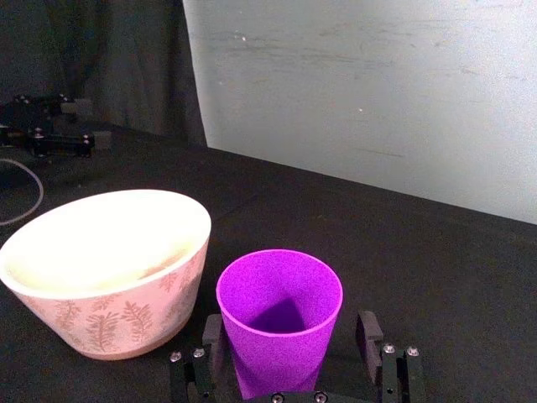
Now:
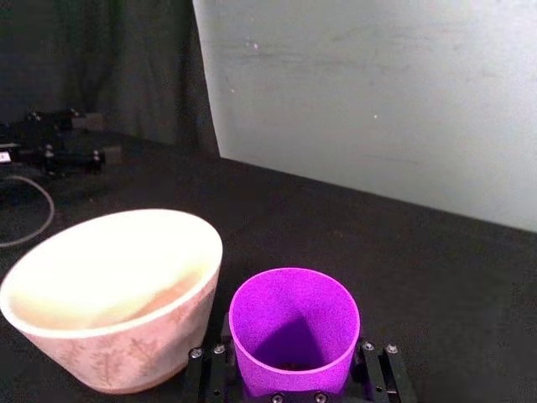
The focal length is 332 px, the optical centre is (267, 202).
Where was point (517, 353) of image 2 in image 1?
[485, 322]
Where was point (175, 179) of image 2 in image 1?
[164, 167]
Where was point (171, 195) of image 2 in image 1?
[160, 182]
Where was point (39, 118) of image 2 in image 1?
[27, 102]
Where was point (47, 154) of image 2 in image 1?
[37, 136]
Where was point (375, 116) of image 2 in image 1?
[360, 109]
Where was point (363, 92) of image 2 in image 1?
[349, 86]
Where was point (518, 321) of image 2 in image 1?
[487, 294]
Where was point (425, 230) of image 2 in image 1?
[406, 215]
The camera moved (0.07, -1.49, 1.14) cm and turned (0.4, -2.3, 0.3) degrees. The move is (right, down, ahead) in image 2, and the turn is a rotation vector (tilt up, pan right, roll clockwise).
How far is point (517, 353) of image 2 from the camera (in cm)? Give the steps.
In image 1: (485, 322)
Lens distortion: small
Corrected for the turn = (485, 322) rotated by (-0.4, 2.3, -0.3) degrees = (506, 327)
Parallax in y = 327 - 353 = -26 px
Pixels from centre = 327 - 202 = 125 px
Depth = (focal length · move down - pixels from centre · move ahead) / parallax = (332 · (-1.49) - 125 · 1.14) / (-26) = (-494.68 - 142.5) / (-26) = -637.18 / (-26) = 24.5 cm
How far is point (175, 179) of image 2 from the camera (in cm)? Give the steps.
In image 1: (164, 167)
Lens distortion: small
Corrected for the turn = (164, 167) rotated by (-0.4, 2.3, -0.3) degrees = (178, 170)
Parallax in y = 170 - 179 = -9 px, too small to triangulate
Depth by eye ≈ 53.8 cm
